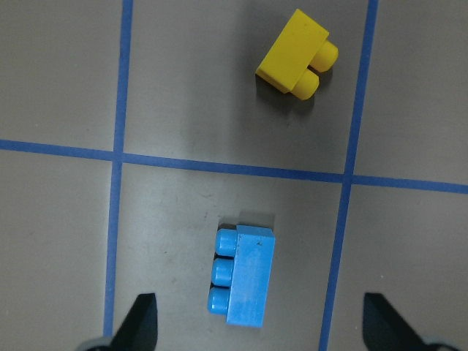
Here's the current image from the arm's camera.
Would the yellow plastic brick at (x=301, y=47) need to move right or left in this photo to end up aligned with the gripper?
Left
Toward the yellow plastic brick at (x=301, y=47) in the image: is the blue brick at (x=246, y=246) moved up or down?
Up
